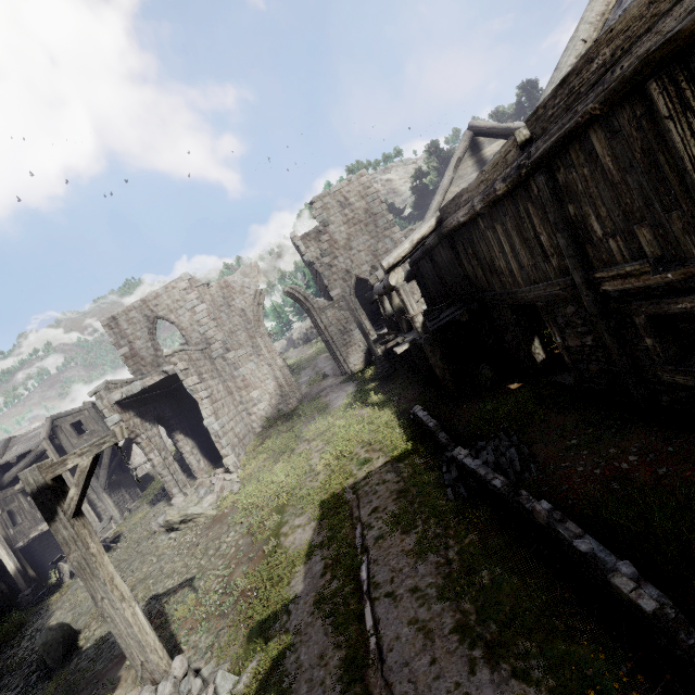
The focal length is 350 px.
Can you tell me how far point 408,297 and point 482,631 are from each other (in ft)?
27.5

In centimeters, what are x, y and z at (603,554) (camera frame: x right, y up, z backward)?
(279, -226, -380)

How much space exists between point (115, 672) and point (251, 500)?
16.2 feet

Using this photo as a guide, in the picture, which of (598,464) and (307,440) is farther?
(307,440)

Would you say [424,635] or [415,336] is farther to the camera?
[415,336]

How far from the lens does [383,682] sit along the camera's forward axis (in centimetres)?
454

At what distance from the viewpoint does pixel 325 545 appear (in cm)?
777

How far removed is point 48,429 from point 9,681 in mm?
15092

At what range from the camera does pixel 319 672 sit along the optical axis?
509cm

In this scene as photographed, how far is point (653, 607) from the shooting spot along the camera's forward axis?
3150mm

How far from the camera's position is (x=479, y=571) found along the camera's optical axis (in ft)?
17.2

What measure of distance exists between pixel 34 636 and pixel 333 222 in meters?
23.4

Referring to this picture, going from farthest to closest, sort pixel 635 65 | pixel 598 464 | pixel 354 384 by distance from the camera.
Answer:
pixel 354 384 → pixel 598 464 → pixel 635 65

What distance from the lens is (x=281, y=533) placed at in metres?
9.33

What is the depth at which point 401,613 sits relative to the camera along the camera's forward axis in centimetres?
530

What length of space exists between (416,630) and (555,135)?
7.72 m

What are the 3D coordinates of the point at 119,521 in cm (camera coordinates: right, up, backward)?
(-1510, -1157, -2306)

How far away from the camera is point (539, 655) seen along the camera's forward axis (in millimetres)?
3934

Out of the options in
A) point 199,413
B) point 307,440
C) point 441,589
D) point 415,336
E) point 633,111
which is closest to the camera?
point 633,111

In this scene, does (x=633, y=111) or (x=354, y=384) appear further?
(x=354, y=384)

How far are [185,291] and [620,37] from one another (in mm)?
21732

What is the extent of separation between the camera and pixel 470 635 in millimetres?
4434

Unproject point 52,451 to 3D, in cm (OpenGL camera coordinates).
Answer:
(-1772, -623, -2089)
